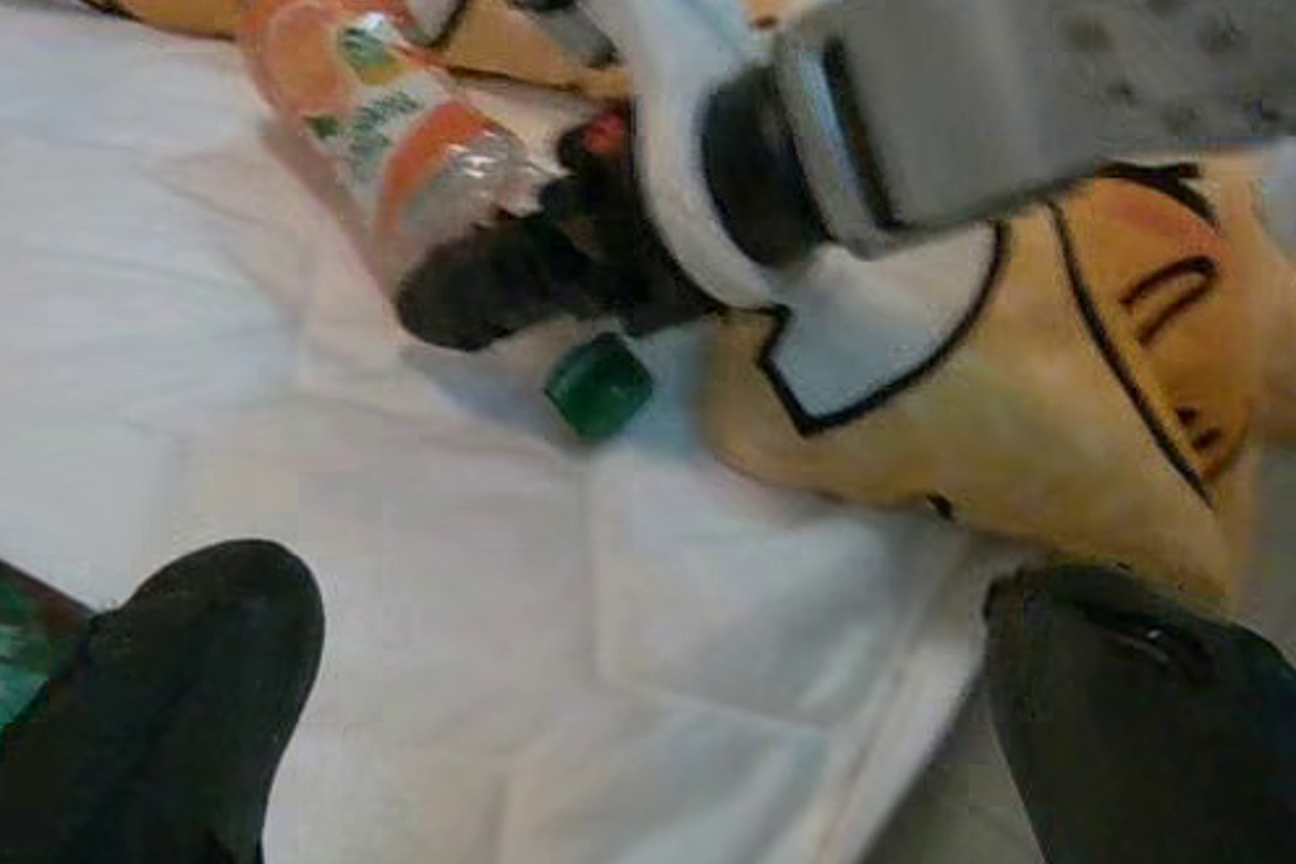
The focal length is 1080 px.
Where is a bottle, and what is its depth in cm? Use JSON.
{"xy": [425, 171], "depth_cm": 30.9}
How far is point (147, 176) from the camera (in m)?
0.356
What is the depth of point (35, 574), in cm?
26.7
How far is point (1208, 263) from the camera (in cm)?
35.6
